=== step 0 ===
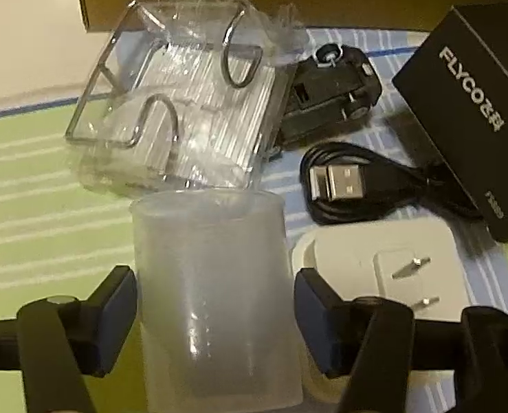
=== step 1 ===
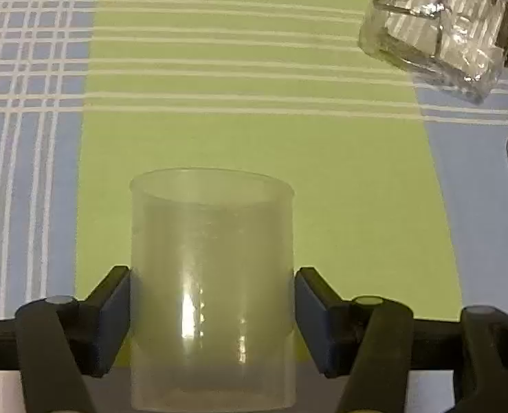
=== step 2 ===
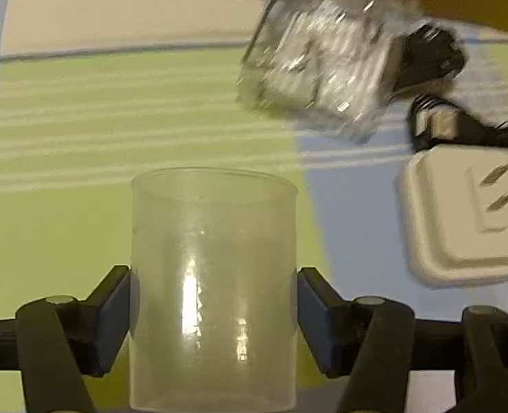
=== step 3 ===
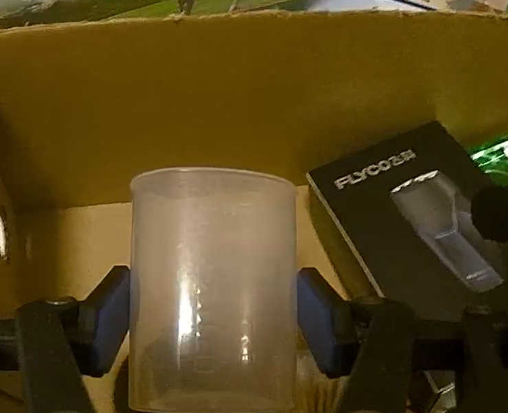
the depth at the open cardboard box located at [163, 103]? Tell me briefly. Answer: About 8.1 inches from the camera.
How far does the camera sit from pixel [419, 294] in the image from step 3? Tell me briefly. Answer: That's 7.8 inches.
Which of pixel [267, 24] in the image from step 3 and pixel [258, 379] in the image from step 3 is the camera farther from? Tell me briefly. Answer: Pixel [267, 24] in the image from step 3, it's more distant.
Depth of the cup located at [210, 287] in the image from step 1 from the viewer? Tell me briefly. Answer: About 5.2 inches from the camera.
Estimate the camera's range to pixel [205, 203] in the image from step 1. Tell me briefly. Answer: Close to 5.5 inches.
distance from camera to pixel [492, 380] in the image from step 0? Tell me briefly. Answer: It's about 2.8 inches away.
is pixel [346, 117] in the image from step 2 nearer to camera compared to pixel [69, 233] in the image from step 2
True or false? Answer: False
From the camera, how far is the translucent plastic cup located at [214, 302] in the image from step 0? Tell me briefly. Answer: 5.3 inches.
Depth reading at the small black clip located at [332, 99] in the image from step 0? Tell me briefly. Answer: Looks like 7.9 inches.
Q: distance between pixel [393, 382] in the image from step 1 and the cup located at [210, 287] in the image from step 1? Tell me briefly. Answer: Just about 2.7 inches.
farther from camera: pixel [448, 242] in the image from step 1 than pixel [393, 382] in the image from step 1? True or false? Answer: True
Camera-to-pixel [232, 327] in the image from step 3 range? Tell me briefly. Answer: Around 5.2 inches.
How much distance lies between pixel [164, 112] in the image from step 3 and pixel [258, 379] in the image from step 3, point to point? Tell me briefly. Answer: It's about 4.8 inches.
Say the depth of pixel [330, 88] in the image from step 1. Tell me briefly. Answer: That's 8.5 inches.
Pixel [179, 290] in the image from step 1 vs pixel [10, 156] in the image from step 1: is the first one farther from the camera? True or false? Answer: False
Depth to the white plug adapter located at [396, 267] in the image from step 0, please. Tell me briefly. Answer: Maybe 6.6 inches.
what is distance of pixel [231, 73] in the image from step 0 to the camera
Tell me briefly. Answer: Approximately 7.3 inches.
